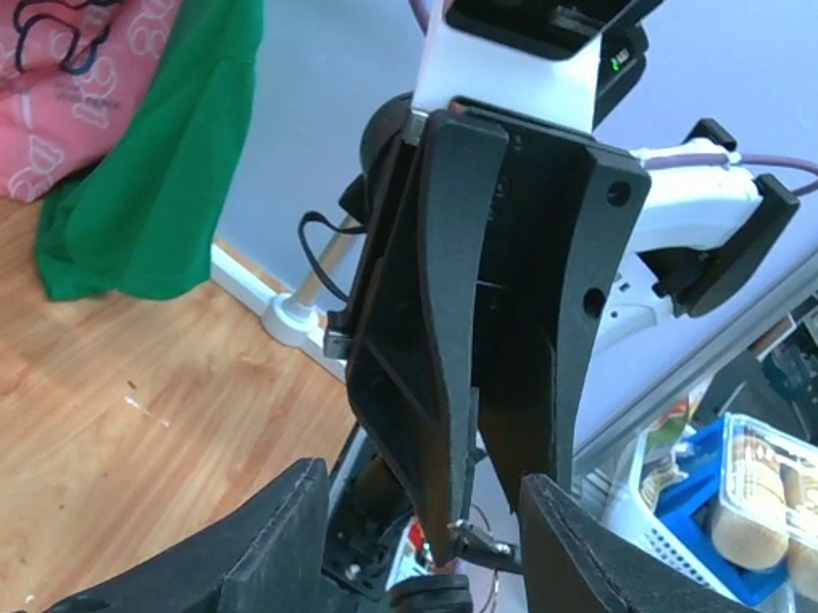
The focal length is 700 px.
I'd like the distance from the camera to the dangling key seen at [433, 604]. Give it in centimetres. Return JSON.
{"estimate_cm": 19.4}
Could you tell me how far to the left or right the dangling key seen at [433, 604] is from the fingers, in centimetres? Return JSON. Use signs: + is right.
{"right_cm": 0.3}
